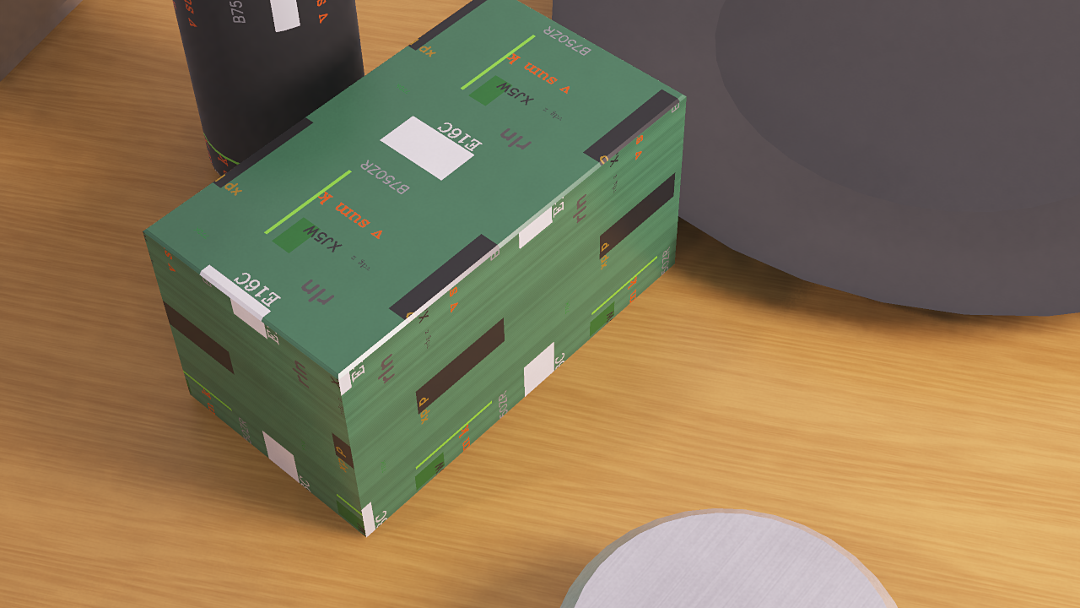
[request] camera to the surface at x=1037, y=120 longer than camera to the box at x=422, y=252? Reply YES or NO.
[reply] YES
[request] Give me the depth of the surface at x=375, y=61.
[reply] 56.3 centimeters
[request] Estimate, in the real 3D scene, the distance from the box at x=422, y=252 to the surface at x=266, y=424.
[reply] 6.9 centimeters
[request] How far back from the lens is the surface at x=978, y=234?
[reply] 49.5 centimeters
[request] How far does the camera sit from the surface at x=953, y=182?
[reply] 51.5 centimeters
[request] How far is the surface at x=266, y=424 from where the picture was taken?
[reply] 43.9 centimeters
